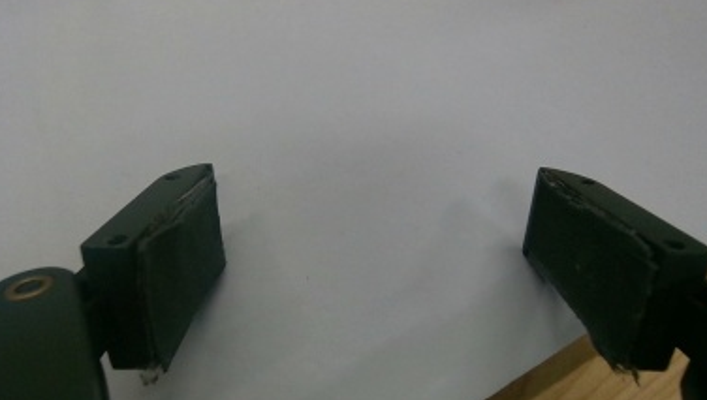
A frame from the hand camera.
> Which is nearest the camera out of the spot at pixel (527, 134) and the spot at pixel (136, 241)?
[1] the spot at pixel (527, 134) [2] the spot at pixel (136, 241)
[2]
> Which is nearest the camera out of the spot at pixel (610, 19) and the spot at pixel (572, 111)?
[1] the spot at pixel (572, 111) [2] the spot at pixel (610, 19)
[1]
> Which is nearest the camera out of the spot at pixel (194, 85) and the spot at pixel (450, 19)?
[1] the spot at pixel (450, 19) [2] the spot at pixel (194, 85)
[2]
